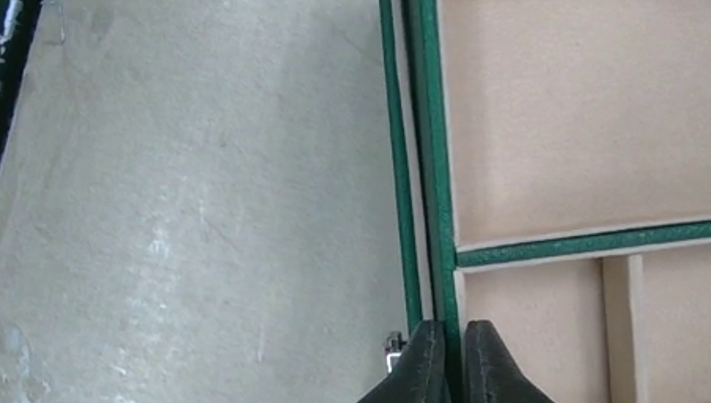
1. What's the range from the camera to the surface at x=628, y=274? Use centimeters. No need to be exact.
14
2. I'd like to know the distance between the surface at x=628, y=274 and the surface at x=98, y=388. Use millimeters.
168
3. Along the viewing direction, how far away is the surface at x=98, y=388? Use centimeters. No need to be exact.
23
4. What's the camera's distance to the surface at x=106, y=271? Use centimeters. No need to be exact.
23
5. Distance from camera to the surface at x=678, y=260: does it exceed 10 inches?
no
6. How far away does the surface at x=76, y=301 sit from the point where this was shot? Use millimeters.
226
